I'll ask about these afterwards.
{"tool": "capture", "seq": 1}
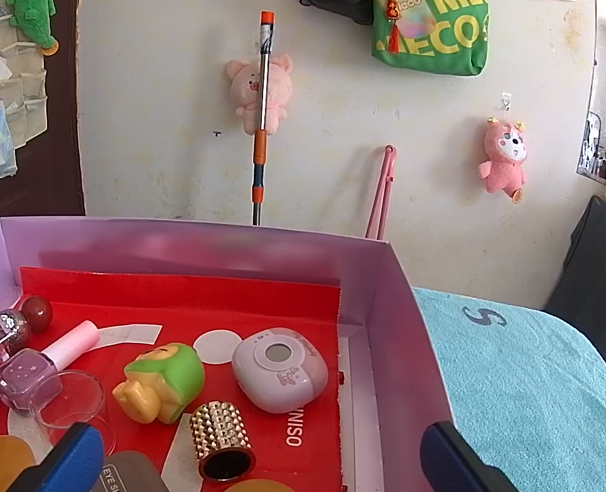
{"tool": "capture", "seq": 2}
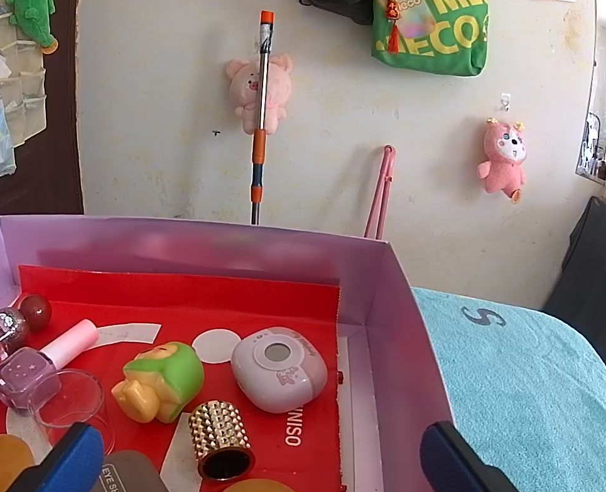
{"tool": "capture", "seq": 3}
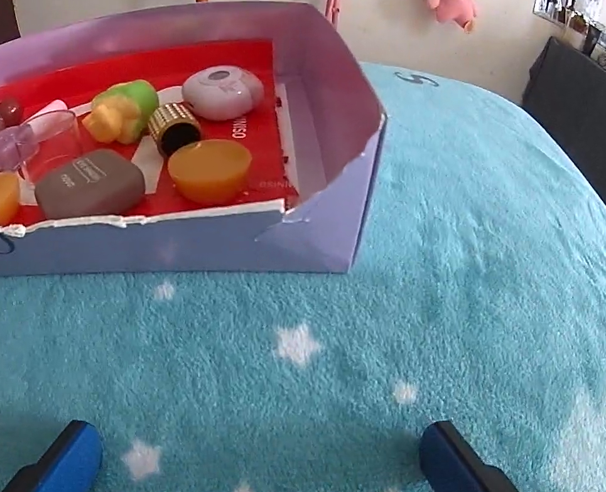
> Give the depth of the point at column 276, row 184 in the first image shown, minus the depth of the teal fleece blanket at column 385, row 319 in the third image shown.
1.078 m
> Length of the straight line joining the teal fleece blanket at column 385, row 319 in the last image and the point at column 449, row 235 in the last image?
approx. 0.065 m
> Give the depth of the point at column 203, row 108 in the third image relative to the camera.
approx. 0.218 m
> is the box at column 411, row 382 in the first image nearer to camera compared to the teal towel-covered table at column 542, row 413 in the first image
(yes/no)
yes
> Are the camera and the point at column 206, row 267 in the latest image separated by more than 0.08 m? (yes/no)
yes
